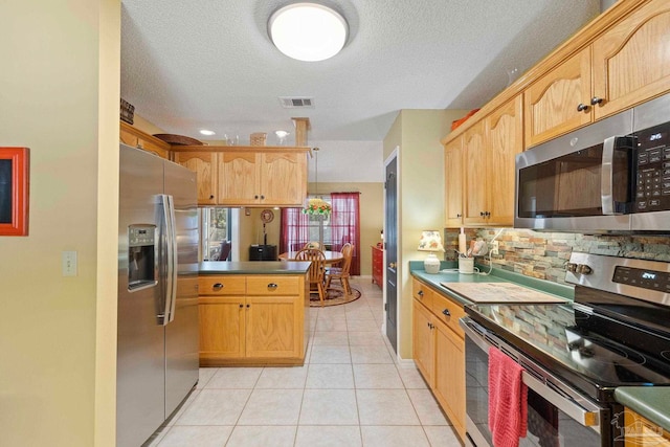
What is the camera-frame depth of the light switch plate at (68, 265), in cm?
136.4
